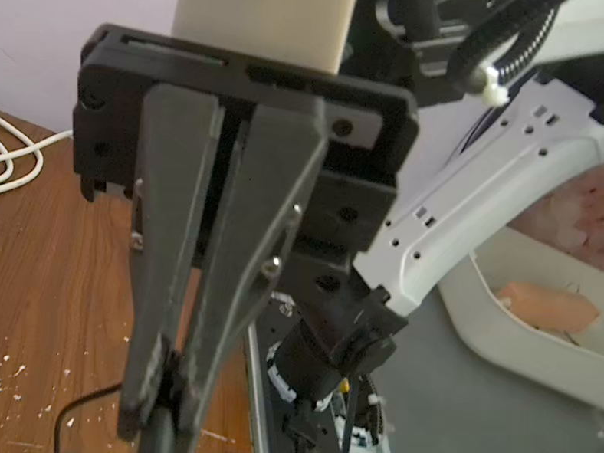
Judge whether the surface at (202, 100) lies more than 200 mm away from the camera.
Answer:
No
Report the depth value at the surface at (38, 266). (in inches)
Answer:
18.2
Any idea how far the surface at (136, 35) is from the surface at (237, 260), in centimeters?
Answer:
8.0
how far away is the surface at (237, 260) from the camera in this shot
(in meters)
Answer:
0.121
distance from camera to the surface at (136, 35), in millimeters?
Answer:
152
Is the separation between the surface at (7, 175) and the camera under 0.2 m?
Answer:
No
